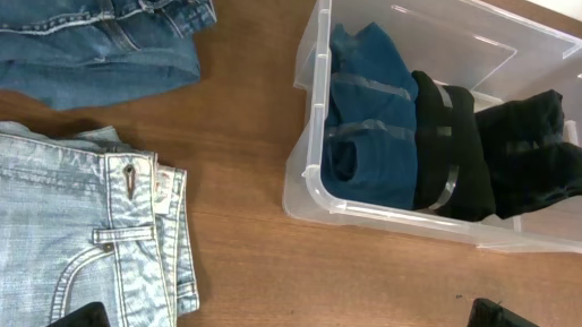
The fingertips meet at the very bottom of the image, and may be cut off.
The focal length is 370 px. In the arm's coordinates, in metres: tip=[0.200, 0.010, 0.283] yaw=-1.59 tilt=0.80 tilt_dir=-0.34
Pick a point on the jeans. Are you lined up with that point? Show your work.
Jeans: at (83, 46)
Spot straight below the gripper: (200, 304)
Error right in the picture ≈ -0.126 m
Error up in the picture ≈ 0.221 m
Picture right, in the arm's axes = (cos(yaw), sin(yaw)) = (cos(-1.59), sin(-1.59)) = (-0.019, -1.000)
Picture up, in the arm's axes = (-sin(yaw), cos(yaw)) = (1.000, -0.019)
Move = error right × picture right + error up × picture up = -0.126 × (-0.019, -1.000) + 0.221 × (1.000, -0.019) = (0.223, 0.122) m
Target = tip + move = (0.200, 0.010) + (0.223, 0.122) = (0.423, 0.132) m
Distance to move = √(0.223² + 0.122²) = 0.254 m
Lined up (within 0.02 m)? 0.254 ≥ 0.02, so no
